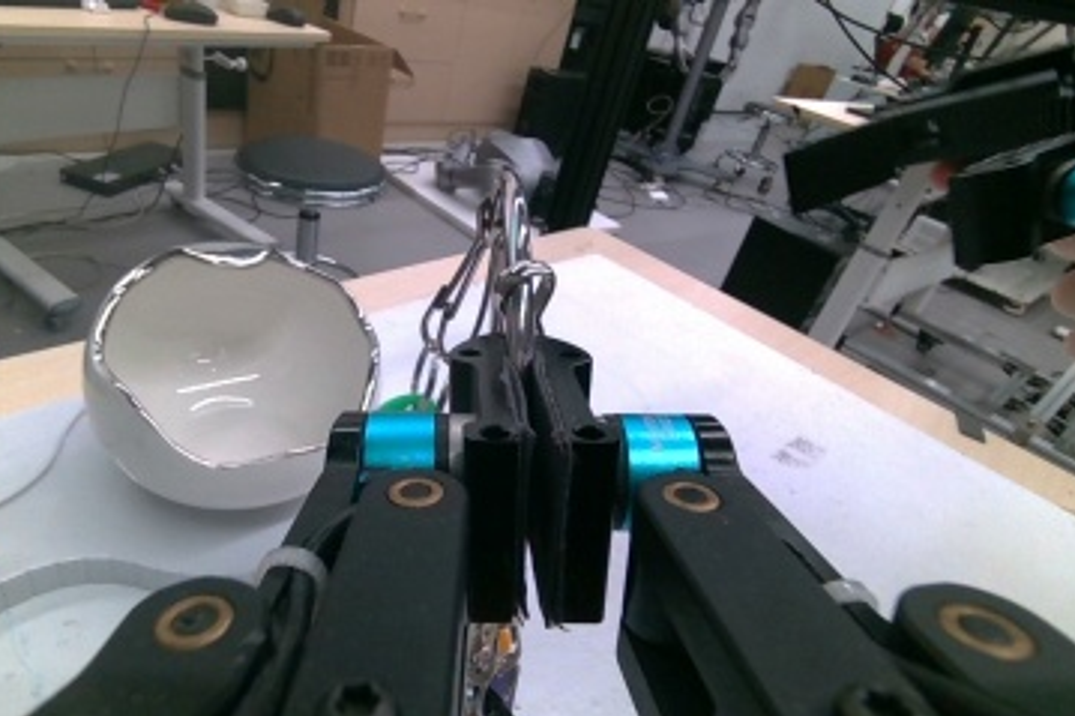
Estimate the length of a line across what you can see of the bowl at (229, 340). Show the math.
Actual size ≈ 12.9 cm
Edges: (164, 496), (283, 257)
Size in the image = √((283 − 164)² + (496 − 257)²) = 267 px
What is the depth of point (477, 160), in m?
2.544
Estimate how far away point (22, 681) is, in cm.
24.8
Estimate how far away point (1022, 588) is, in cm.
40.6
